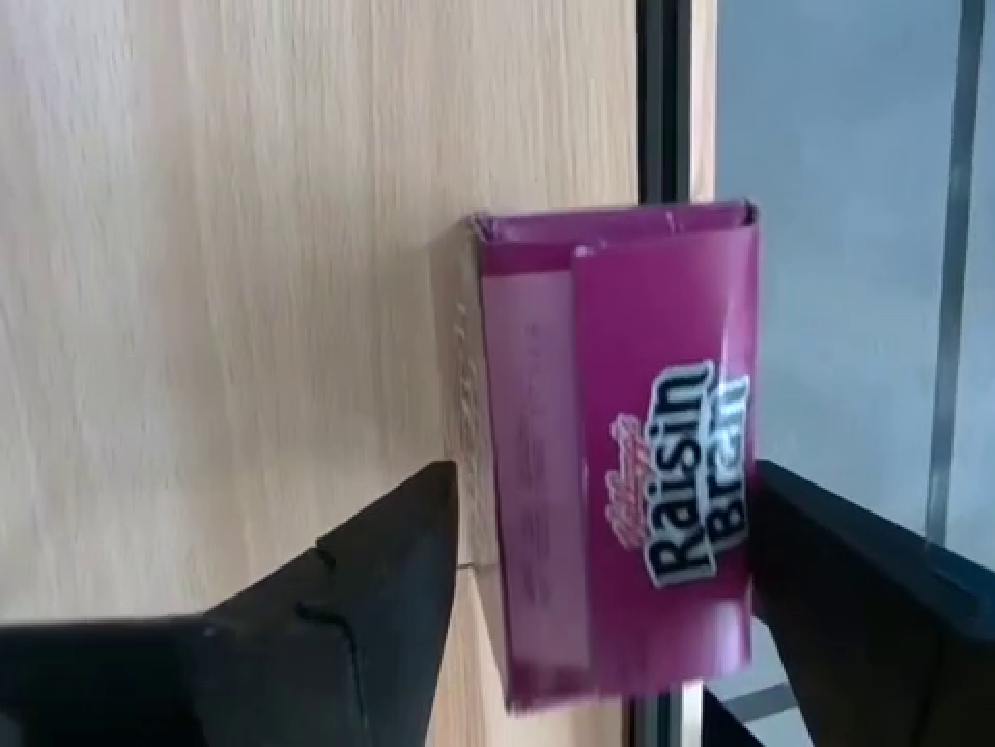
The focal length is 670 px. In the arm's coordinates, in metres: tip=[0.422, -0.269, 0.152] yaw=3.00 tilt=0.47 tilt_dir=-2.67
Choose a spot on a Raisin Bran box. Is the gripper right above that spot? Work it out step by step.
Raisin Bran box: pixel (622, 449)
Where the gripper would land: (609, 489)
Gap right in the image ≈ -0.011 m
Gap up in the image ≈ 0.013 m
Image right, in the arm's axes = (cos(yaw), sin(yaw)) = (cos(3.00), sin(3.00)) = (-0.990, 0.141)
Image up, in the arm's axes = (-sin(yaw), cos(yaw)) = (-0.141, -0.990)
Move = gap right × image right + gap up × image up = -0.011 × (-0.990, 0.141) + 0.013 × (-0.141, -0.990) = (0.009, -0.014) m
New position = tip + move = (0.422, -0.269) + (0.009, -0.014) = (0.431, -0.283) m
Length of the move = √(0.009² + (-0.014)²) = 0.017 m
Lined up (within 0.02 m)? 0.017 < 0.02, so yes
